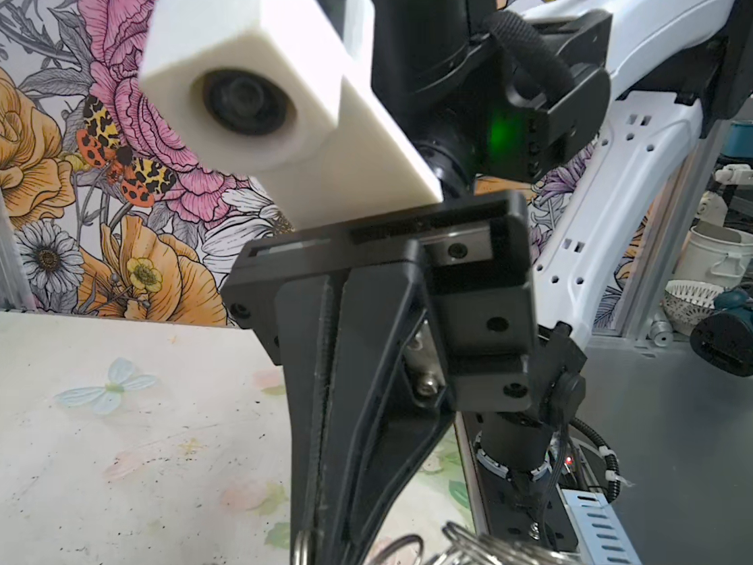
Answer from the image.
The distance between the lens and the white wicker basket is 0.668 m.
